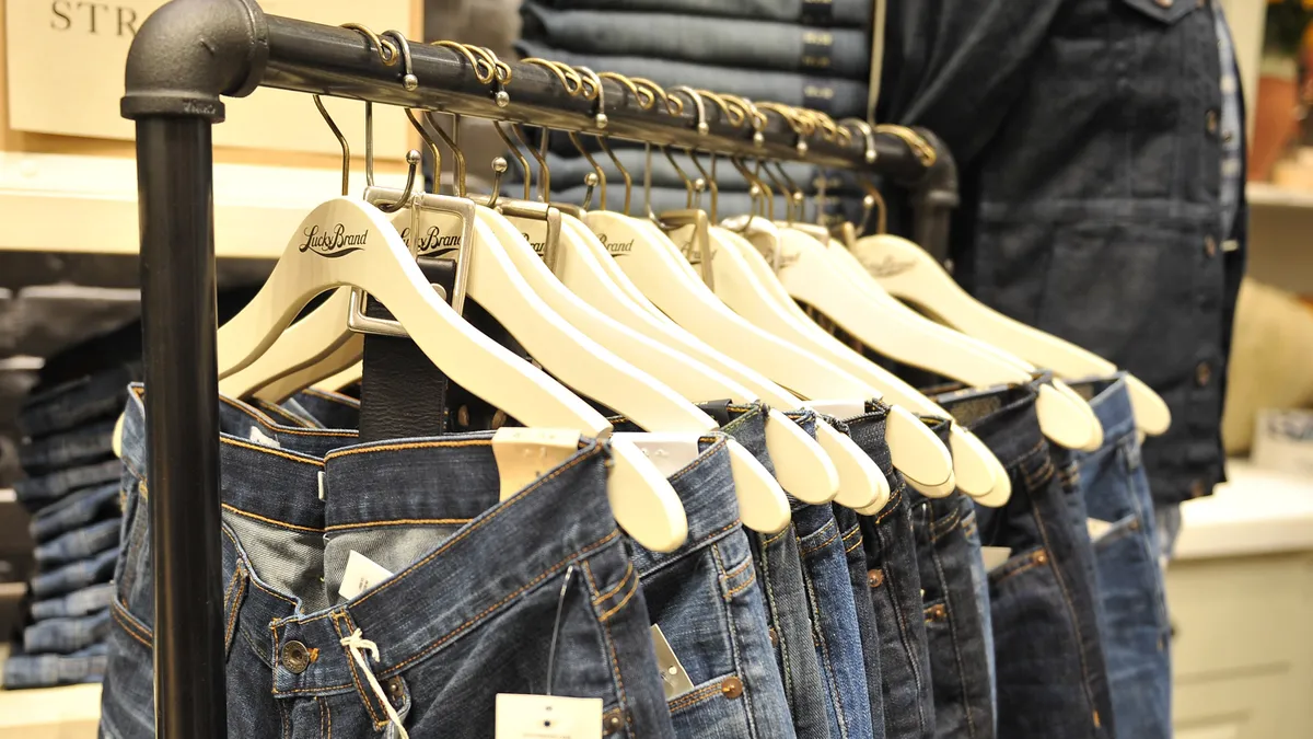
If you measured from the camera, would the cream wooden hanger at [991, 324] or the tag string at [557, 627] be closer? The tag string
